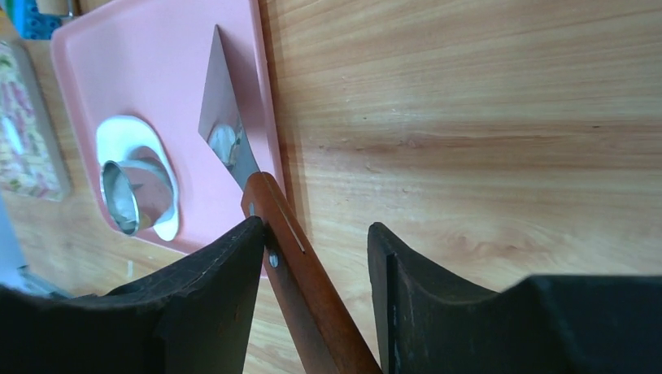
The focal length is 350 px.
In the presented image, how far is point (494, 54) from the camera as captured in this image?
15.0cm

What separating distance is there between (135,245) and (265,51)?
1.039ft

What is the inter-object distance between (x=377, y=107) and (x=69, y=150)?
17.82 inches

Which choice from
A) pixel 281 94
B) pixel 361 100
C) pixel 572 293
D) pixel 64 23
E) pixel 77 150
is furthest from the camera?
pixel 77 150

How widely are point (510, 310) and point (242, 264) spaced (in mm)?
92

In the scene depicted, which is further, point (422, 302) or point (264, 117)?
point (264, 117)

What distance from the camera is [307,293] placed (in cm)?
11.2

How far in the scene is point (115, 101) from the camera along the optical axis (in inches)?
13.40

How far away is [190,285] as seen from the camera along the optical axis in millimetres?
81

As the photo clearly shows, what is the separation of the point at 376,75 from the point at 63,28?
0.34 metres

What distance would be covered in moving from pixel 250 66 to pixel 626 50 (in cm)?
19.1

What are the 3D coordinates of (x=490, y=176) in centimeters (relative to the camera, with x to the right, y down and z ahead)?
(7.6, -0.5, 16.5)

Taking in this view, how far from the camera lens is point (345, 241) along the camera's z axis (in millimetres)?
227

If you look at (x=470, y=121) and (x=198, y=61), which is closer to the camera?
(x=470, y=121)

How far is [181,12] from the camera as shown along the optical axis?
25.0cm

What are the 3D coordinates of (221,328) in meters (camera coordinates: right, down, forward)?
(-0.029, 0.038, 0.094)

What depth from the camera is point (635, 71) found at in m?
0.13

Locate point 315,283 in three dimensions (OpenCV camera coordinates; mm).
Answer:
(-5, 32, 115)

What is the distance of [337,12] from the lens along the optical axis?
0.18 m

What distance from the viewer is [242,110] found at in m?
0.24

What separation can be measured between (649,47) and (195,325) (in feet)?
0.56

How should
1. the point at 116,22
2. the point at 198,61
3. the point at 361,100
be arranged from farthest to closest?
the point at 116,22 > the point at 198,61 > the point at 361,100

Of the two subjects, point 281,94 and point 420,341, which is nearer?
point 420,341
